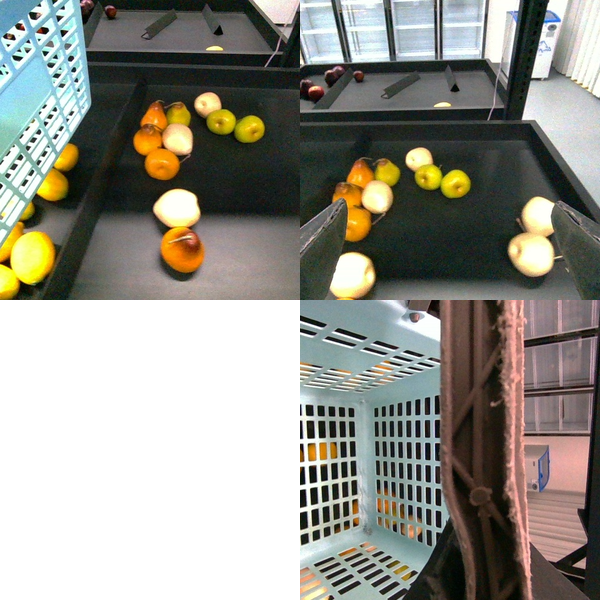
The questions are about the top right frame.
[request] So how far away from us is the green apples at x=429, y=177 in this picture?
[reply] 0.672m
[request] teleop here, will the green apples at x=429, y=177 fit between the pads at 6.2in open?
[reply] yes
